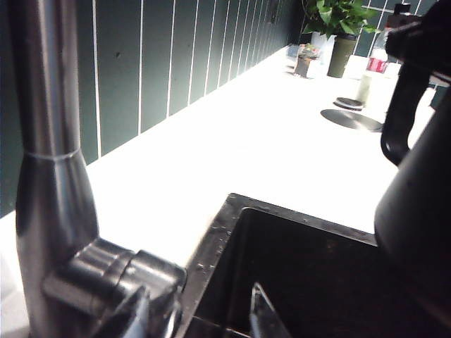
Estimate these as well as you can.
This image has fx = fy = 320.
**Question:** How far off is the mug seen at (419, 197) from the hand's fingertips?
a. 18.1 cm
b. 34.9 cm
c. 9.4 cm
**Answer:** c

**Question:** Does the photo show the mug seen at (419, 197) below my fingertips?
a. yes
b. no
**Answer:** b

